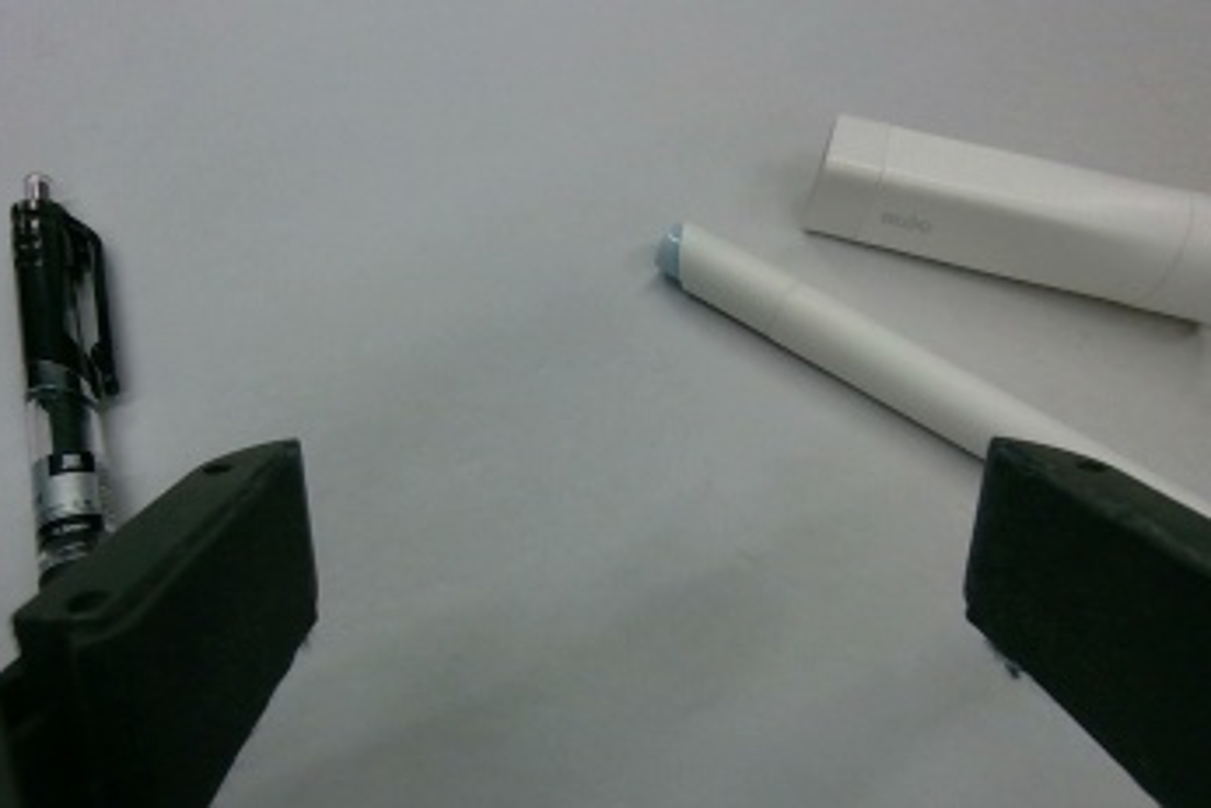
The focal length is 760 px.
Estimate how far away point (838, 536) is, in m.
0.138
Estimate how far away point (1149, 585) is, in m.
0.068
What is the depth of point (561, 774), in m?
0.116
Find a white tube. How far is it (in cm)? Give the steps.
Position in the image: (820, 330)
Endpoints: (969, 448), (1000, 389)
Size in pixels = sqrt((1000 - 969)^2 + (448 - 389)^2) = 67 px
Physical size ≈ 1.3 cm
Depth = focal length * physical size / size in pixels = 760 * 1.3 / 67 = 14.7 cm
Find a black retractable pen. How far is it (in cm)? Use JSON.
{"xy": [57, 246], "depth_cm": 14.8}
